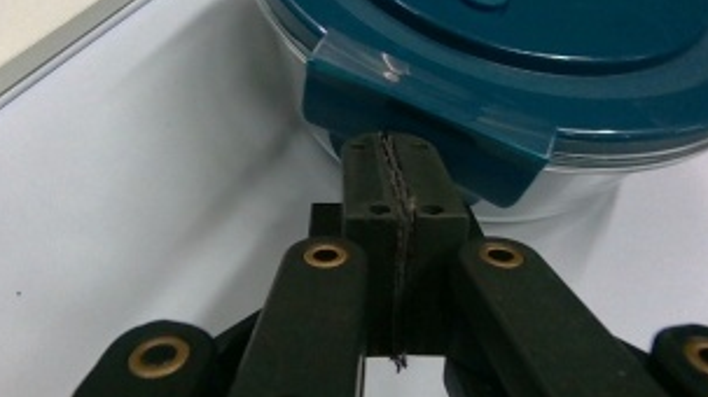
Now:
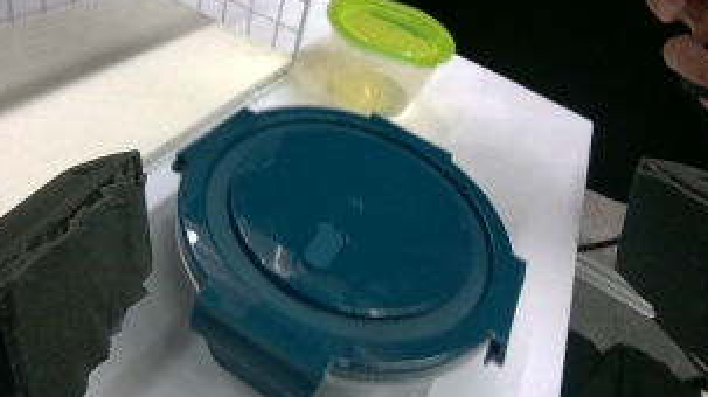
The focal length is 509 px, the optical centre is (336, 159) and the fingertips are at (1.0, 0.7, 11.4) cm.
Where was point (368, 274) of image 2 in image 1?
[568, 10]
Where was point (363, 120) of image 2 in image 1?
out of view
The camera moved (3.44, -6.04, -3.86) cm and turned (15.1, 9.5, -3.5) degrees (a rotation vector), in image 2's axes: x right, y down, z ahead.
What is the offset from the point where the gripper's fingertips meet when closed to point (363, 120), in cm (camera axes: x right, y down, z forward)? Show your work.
Match in image 1: out of view, so can't triangulate
Depth by eye ≈ 27.0 cm
Right of the camera = (x - centre x) * depth / focal length = (363 - 336) * 27.0 / 509 = 1.4 cm
Down from the camera = (y - centre y) * depth / focal length = (120 - 159) * 27.0 / 509 = -2.1 cm
Offset = (right, down, depth) - fingertips = (1.4, -2.1, 27.0) - (1.0, 0.7, 11.4) = (0.4, -2.8, 15.6) cm
Between the fingers? no
